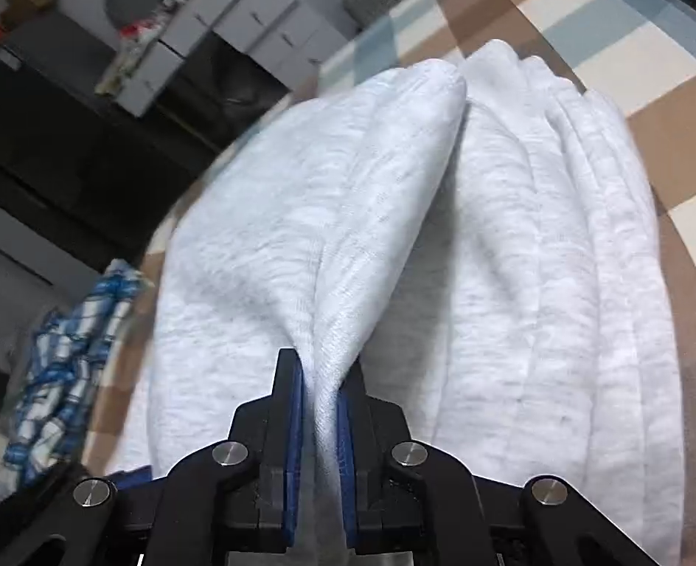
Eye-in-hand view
> How far does the surface at column 189, row 113 lie from the point of view of this shot?
77.2 inches
> The surface at column 501, row 545 and the surface at column 97, row 443: how much farther off is the second one?
14.8 inches
> depth from camera for the grey garment located at column 454, row 249
6.3 inches
